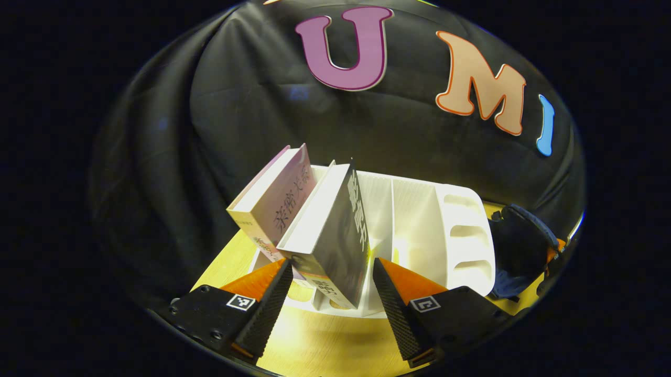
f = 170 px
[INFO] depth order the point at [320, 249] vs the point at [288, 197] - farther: point at [288, 197]
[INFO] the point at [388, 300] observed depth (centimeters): 8.5
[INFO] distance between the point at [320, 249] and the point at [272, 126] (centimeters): 47.8
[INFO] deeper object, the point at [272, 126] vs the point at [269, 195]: point at [272, 126]
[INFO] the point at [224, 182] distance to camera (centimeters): 52.9
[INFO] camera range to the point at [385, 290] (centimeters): 9.7
